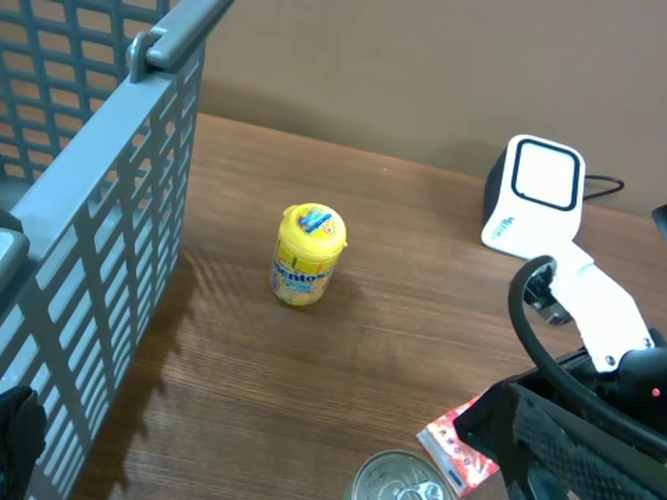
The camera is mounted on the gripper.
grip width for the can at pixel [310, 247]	0.052 meters
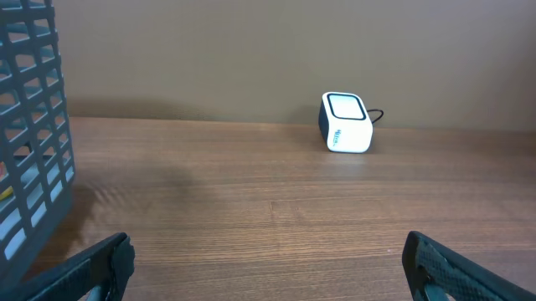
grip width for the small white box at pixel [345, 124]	0.106 meters
